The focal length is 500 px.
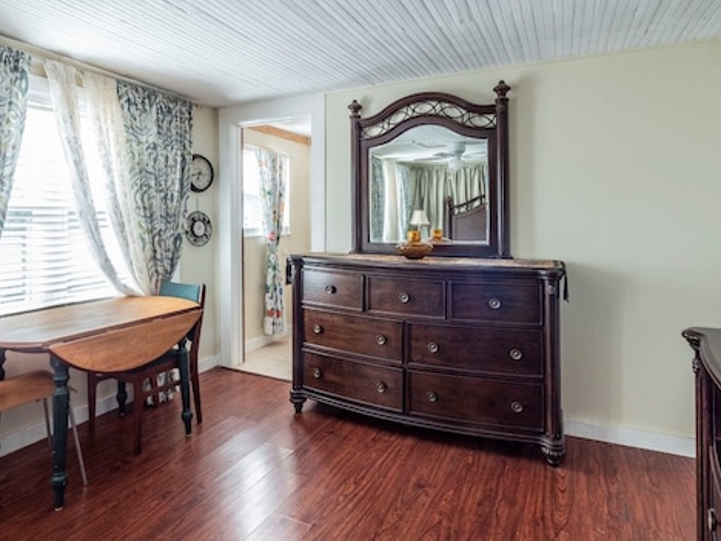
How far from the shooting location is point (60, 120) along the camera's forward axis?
279 centimetres

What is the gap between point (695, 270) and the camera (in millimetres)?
2718

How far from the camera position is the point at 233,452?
8.81ft

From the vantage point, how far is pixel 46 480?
233 centimetres

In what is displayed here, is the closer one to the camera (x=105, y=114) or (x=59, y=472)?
(x=59, y=472)

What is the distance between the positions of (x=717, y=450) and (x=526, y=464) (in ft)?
4.15

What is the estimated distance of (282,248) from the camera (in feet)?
17.3

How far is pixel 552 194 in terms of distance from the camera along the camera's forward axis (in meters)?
3.01

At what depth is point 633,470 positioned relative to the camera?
257 centimetres

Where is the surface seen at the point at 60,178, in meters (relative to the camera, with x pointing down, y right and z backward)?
(-0.56, -1.81, -2.92)

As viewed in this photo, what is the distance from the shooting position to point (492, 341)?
8.78 feet

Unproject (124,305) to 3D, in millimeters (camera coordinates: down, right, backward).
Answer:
(220, -1463, -2989)

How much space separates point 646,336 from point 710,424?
57.2 inches

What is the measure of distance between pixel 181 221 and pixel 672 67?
3196mm

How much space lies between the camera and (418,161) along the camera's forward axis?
3290 millimetres

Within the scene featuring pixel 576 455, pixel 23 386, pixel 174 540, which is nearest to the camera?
pixel 174 540

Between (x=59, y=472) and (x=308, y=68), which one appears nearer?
(x=59, y=472)

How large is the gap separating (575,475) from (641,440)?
0.61m

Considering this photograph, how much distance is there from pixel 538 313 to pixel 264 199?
3.12 m

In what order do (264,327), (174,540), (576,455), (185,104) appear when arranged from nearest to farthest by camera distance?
(174,540) < (576,455) < (185,104) < (264,327)

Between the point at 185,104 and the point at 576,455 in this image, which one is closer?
the point at 576,455

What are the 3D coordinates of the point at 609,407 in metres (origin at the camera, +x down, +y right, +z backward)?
(0.79, 1.42, -2.94)

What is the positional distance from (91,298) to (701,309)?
11.7 ft
